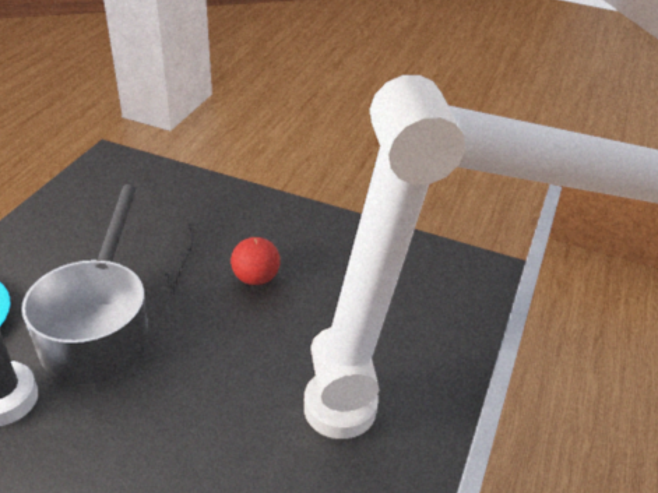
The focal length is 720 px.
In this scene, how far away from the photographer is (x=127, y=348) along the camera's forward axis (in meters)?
1.060

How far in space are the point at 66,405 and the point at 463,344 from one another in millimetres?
612

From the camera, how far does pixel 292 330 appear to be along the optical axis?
1164mm

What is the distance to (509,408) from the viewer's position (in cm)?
221.4

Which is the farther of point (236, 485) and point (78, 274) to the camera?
point (78, 274)

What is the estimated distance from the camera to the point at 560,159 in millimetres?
771

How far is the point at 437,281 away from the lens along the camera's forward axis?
1271 mm

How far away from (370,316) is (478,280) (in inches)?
17.84

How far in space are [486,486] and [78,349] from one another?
4.523ft

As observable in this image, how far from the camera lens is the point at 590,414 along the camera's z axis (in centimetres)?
221.3

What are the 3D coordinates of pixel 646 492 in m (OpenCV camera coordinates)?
(0.903, 0.701, 2.012)

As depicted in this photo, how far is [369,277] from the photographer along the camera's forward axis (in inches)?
33.16

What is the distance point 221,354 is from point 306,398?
0.175 meters

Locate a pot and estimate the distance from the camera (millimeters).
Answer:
(90,313), 1165 millimeters

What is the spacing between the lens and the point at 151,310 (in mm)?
1182

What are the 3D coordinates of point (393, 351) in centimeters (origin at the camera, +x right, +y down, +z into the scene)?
(10.3, 16.8, 114.1)
